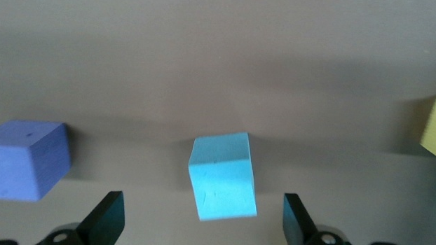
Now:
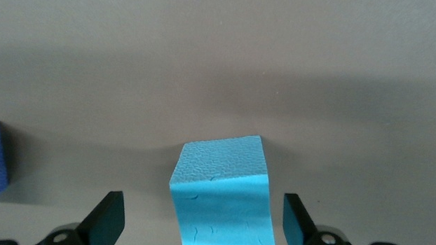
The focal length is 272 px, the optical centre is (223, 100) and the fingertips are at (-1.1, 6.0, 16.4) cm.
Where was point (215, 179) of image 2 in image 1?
[217, 162]
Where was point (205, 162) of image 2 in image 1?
[210, 151]
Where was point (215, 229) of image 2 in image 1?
[217, 194]
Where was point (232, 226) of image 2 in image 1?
[228, 191]
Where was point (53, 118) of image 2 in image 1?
[101, 120]
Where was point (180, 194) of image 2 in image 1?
[195, 172]
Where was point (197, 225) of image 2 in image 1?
[205, 191]
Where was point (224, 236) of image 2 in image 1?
[223, 198]
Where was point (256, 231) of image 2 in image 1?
[243, 194]
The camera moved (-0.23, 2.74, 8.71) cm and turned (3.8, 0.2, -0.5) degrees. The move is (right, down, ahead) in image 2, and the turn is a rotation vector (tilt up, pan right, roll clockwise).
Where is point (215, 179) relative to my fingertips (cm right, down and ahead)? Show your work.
Same point in image 1: (217, 162)
Lens distortion: small
With the camera's turn undone = (217, 162) rotated by (-3.8, -0.2, 0.5) degrees = (215, 181)
Shift in y = 181 - 179 = 2 px, too small to triangulate
Depth ≈ 15.4 cm
Right of the camera = (x - centre x) × depth / focal length = (215 - 223) × 15.4 / 272 = -0.5 cm
Down from the camera = (y - centre y) × depth / focal length = (179 - 100) × 15.4 / 272 = 4.5 cm
From the fingertips = (right, down, depth) - fingertips = (-0.5, 4.5, 15.4) - (-1.1, 6.0, 16.4) = (0.6, -1.5, -1.0) cm
Would closing now pinch that exact spot? maybe
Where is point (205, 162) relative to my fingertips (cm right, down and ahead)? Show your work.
Same point in image 1: (210, 151)
Lens distortion: small
With the camera's turn undone = (210, 151) rotated by (-3.8, -0.2, 0.5) degrees = (208, 170)
Shift in y = 170 - 162 = 8 px, too small to triangulate
Depth ≈ 17.6 cm
Right of the camera = (x - centre x) × depth / focal length = (205 - 223) × 17.6 / 272 = -1.2 cm
Down from the camera = (y - centre y) × depth / focal length = (162 - 100) × 17.6 / 272 = 4.0 cm
From the fingertips = (right, down, depth) - fingertips = (-1.2, 4.0, 17.6) - (-1.1, 6.0, 16.4) = (-0.1, -2.0, 1.2) cm
Would closing now pinch that exact spot? no
